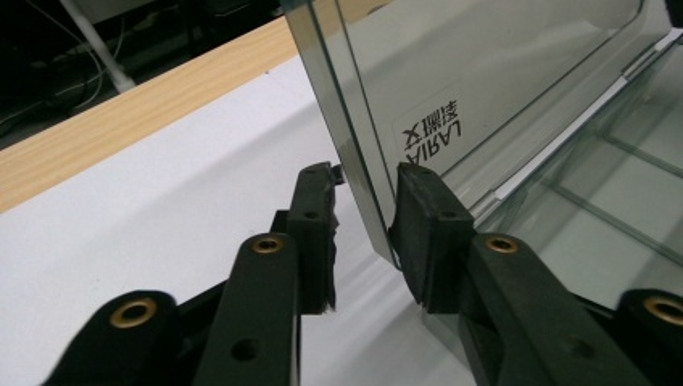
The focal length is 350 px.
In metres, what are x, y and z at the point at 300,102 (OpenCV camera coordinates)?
(-0.027, -0.060, 0.230)

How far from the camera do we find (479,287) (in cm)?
6.9

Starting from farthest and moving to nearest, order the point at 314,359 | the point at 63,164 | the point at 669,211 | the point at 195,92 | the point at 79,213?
the point at 195,92 → the point at 63,164 → the point at 79,213 → the point at 669,211 → the point at 314,359

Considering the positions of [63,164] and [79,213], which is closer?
[79,213]

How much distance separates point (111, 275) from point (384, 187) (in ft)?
0.46

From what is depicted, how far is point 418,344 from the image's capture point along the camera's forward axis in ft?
0.44

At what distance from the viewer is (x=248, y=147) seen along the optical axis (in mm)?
209

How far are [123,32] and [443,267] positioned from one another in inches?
71.12

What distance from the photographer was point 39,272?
6.68 inches

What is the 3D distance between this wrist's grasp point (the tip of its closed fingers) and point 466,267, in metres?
0.04

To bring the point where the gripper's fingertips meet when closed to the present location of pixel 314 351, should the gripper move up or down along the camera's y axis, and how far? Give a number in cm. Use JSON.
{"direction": "down", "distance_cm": 6.0}

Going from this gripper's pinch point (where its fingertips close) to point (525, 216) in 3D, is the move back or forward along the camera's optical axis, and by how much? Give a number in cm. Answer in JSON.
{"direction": "forward", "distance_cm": 5.0}

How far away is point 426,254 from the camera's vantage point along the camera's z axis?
0.08 m

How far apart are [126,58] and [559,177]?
1.82 metres

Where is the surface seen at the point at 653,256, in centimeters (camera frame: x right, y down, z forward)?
(13.0, 2.7, 14.5)

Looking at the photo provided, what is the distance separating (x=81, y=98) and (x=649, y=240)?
1714 millimetres

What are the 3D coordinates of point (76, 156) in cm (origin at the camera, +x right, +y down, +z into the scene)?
(-19.1, -2.6, 25.0)

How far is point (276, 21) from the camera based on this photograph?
342 millimetres

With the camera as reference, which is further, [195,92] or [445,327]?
[195,92]

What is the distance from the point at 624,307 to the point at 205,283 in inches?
5.89

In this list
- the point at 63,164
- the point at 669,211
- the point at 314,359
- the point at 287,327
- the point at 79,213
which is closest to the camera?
the point at 287,327

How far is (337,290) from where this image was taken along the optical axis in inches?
5.95

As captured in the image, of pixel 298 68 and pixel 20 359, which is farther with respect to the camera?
pixel 298 68

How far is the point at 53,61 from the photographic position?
4.884 ft

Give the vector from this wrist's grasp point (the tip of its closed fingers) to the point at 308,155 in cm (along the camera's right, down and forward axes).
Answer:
(-2.9, -2.4, 8.9)

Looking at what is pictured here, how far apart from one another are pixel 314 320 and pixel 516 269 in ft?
0.32

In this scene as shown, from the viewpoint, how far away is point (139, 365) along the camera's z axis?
4.9 cm
